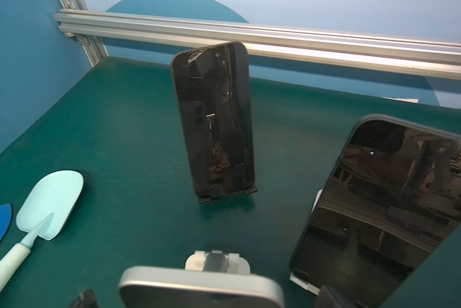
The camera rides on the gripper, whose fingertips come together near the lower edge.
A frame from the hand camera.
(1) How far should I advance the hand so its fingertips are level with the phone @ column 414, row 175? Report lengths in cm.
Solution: Roughly 5.7cm.
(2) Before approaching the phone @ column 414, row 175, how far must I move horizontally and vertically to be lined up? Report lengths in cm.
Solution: Translate 12.7cm to the right and 2.3cm up.
